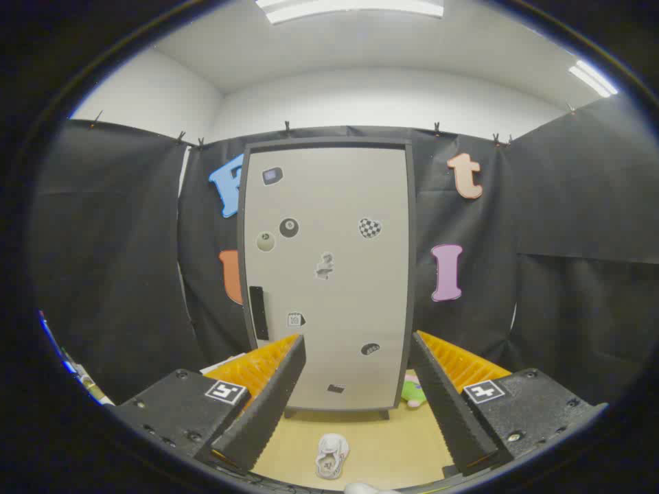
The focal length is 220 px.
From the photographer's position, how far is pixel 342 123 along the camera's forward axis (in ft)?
3.574

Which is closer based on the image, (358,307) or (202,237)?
(358,307)

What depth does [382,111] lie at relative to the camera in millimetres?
1057

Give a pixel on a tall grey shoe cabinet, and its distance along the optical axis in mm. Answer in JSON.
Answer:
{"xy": [327, 274], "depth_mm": 397}

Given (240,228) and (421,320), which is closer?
(240,228)

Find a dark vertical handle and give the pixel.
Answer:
[258,313]

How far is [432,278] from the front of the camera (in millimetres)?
1019

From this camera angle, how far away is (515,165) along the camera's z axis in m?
0.831

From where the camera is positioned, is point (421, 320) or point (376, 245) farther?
point (421, 320)

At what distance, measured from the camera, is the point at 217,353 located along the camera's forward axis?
97.9cm

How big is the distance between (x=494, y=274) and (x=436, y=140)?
93.1 cm

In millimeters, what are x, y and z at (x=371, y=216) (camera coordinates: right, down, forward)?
(76, -64, 394)

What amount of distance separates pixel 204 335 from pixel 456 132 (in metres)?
1.981

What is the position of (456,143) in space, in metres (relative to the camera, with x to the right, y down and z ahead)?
(0.715, -0.703, 0.985)

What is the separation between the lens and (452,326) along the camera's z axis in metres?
1.000

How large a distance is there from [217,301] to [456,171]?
1474mm

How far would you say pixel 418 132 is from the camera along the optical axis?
101.1 cm

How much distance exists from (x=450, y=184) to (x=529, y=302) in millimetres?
880

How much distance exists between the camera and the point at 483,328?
0.958 m

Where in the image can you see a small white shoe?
(331, 455)
